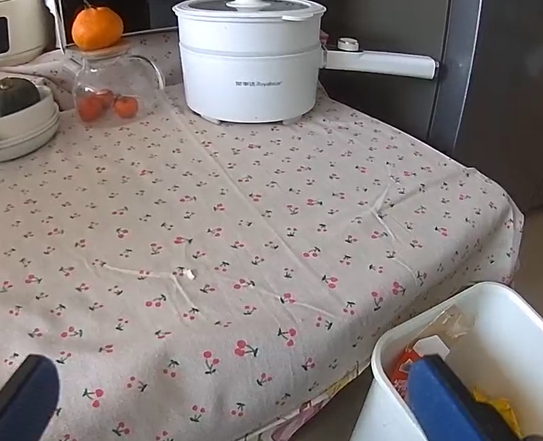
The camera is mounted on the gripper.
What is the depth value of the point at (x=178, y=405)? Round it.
That's 26 cm.

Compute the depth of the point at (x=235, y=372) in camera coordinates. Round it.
The camera is 28 cm from the point at (x=235, y=372).

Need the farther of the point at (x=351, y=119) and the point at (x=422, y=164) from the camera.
The more distant is the point at (x=351, y=119).

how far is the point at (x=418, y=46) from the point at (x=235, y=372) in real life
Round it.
I get 65 cm.

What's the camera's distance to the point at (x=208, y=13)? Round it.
Close to 49 cm.

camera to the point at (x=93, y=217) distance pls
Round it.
Depth: 41 cm.

